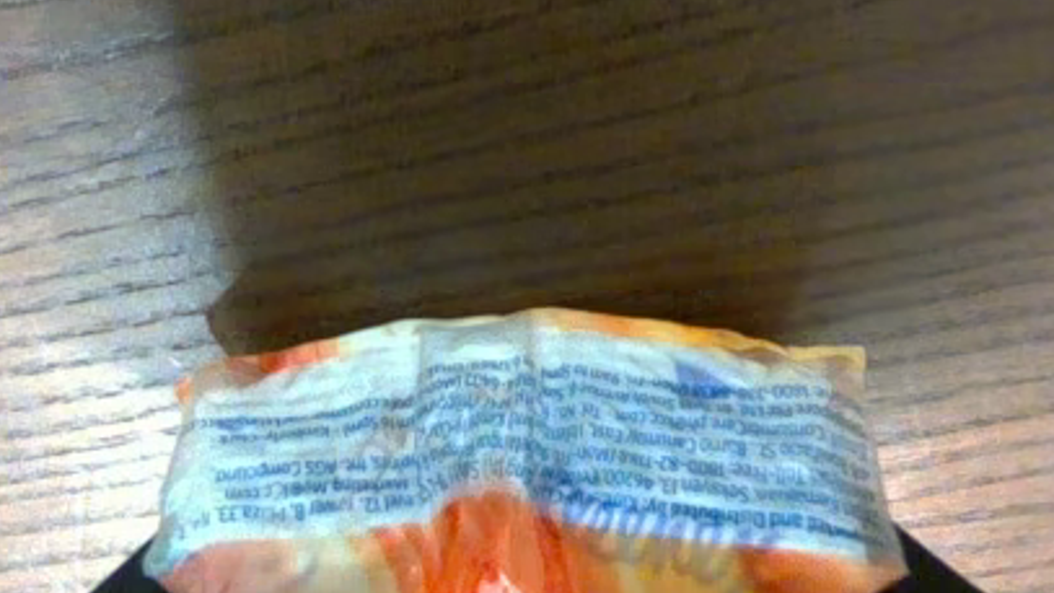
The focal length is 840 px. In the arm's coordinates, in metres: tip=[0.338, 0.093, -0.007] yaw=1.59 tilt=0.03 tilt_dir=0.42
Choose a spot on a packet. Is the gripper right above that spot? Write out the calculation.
Packet: pixel (547, 493)
Going straight down, the gripper lands at: (495, 486)
Offset right in the picture ≈ 0.004 m
Offset up in the picture ≈ 0.024 m
Picture right, in the arm's axes = (cos(yaw), sin(yaw)) = (cos(1.59), sin(1.59)) = (-0.019, 1.000)
Picture up, in the arm's axes = (-sin(yaw), cos(yaw)) = (-1.000, -0.019)
Move = offset right × picture right + offset up × picture up = 0.004 × (-0.019, 1.000) + 0.024 × (-1.000, -0.019) = (-0.024, 0.004) m
New position = tip + move = (0.338, 0.093) + (-0.024, 0.004) = (0.314, 0.097) m
Distance to move = √((-0.024)² + 0.004²) = 0.024 m
Lined up (within 0.02 m)? 0.024 ≥ 0.02, so no
